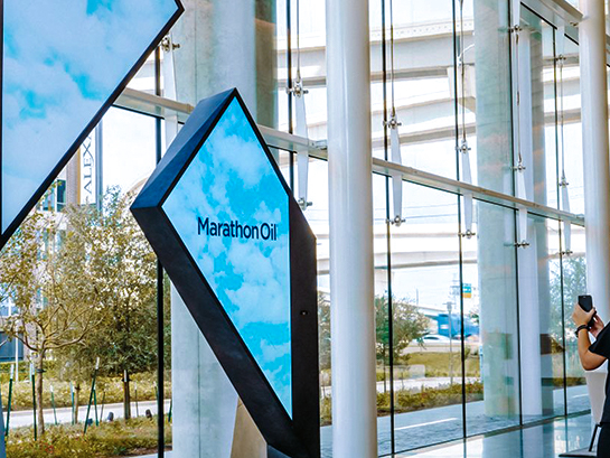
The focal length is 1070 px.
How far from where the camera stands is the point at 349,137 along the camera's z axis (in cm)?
958

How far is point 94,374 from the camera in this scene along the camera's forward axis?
7919 mm

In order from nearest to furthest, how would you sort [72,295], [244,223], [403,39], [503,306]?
[244,223], [72,295], [403,39], [503,306]

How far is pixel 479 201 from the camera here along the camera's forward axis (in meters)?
14.3

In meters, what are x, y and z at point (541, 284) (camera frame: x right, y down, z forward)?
(3.48, 0.83, 15.73)

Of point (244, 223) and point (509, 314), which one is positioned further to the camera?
point (509, 314)

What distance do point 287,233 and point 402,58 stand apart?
5793 millimetres

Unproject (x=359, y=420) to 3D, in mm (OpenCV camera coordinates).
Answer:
(486, 1699, 9449)

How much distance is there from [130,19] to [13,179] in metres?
1.23

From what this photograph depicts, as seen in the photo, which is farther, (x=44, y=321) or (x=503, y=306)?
(x=503, y=306)

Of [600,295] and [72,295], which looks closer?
[72,295]

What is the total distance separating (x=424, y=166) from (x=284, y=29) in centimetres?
292

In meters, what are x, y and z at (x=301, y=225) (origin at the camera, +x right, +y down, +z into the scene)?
(-0.02, -0.02, 6.96)

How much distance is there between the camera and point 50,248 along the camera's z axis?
7.59m

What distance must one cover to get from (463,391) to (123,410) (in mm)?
6331

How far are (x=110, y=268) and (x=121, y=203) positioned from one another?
517 millimetres

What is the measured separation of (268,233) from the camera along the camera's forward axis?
666cm

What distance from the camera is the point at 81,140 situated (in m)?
5.30

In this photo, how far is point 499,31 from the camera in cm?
1511

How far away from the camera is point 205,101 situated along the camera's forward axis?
6446 mm

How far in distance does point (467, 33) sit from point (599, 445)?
9.64 metres

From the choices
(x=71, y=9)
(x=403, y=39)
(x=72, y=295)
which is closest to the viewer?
(x=71, y=9)

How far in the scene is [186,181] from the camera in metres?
5.87
